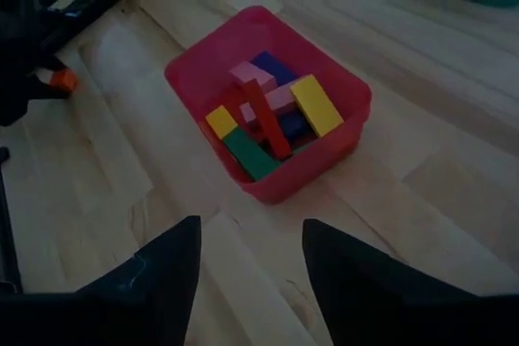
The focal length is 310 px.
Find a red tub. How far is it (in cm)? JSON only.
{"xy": [254, 33], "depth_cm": 34.7}
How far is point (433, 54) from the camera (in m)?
0.304
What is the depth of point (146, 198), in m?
0.352
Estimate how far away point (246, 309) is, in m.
0.261
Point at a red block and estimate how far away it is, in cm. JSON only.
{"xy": [266, 118], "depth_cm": 28.4}
